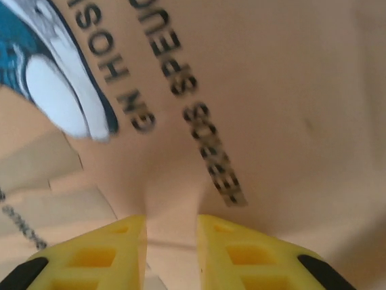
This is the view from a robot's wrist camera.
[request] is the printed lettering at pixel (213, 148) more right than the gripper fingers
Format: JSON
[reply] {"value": true}
